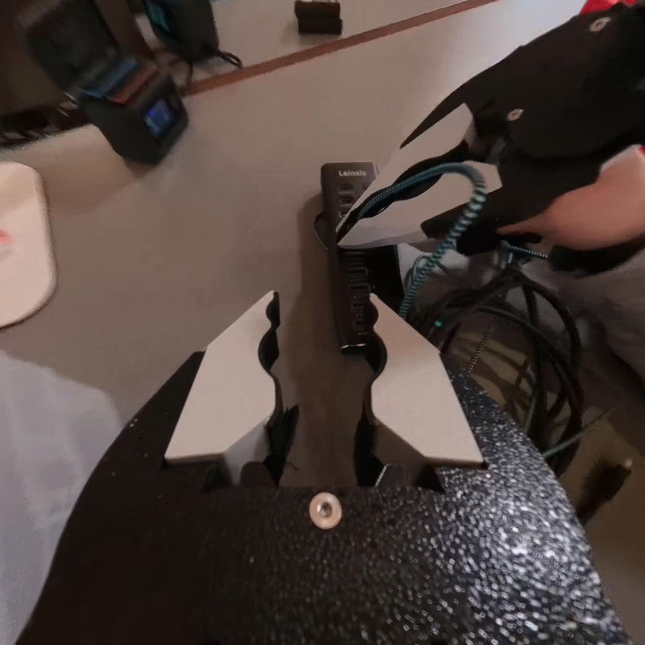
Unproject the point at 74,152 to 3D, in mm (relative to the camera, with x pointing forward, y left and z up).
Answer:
(263, 241, 165)

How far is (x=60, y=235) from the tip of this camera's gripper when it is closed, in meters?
0.24

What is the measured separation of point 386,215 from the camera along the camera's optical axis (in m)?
0.17

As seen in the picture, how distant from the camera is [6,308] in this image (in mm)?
200

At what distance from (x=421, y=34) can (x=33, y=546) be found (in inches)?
24.17

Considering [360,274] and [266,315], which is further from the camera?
[360,274]

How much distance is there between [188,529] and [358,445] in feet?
0.49

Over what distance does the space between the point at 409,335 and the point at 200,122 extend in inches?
12.84

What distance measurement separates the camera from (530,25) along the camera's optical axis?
38.1 cm

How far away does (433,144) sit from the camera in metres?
0.16

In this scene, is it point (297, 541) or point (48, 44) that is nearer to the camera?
point (297, 541)

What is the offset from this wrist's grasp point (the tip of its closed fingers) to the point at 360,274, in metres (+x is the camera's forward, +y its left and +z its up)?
(0.042, -0.027, 0.019)

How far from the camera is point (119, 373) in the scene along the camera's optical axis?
19.1 cm

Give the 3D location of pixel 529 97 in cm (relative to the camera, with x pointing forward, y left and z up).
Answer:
(12.9, -9.9, 10.7)

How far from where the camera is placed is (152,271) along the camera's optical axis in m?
0.22

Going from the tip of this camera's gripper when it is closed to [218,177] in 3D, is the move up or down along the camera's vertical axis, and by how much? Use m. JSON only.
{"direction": "up", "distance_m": 0.124}

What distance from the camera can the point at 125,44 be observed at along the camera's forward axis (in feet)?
1.02

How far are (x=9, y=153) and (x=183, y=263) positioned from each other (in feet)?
0.71

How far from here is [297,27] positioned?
0.36 meters

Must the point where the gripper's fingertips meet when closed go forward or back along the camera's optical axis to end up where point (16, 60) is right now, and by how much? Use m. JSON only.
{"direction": "forward", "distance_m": 0.134}

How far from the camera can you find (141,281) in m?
0.22

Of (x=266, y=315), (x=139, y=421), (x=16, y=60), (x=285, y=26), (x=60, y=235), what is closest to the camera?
(x=139, y=421)

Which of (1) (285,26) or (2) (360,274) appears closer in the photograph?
(2) (360,274)

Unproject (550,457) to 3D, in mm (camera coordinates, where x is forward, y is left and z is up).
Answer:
(180, -151, -90)

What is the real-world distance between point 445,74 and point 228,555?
47.9cm

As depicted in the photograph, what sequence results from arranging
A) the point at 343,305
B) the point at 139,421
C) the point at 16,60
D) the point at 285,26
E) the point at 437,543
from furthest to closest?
the point at 285,26 > the point at 16,60 > the point at 343,305 > the point at 139,421 > the point at 437,543

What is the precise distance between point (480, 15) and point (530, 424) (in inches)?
21.69
